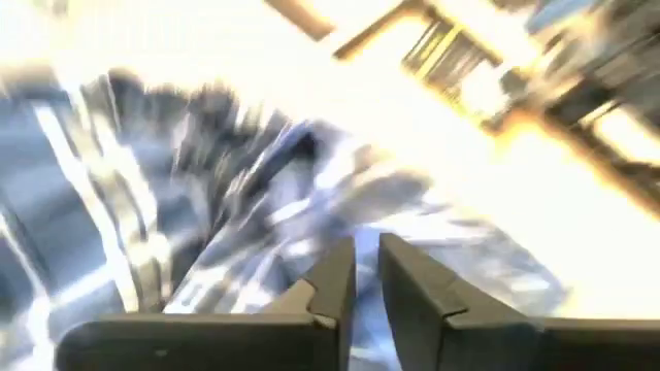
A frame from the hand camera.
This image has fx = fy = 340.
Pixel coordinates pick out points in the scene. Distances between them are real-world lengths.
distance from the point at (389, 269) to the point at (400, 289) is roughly 9 millimeters
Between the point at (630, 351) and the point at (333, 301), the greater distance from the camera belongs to the point at (333, 301).
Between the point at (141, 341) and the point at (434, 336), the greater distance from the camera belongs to the point at (434, 336).
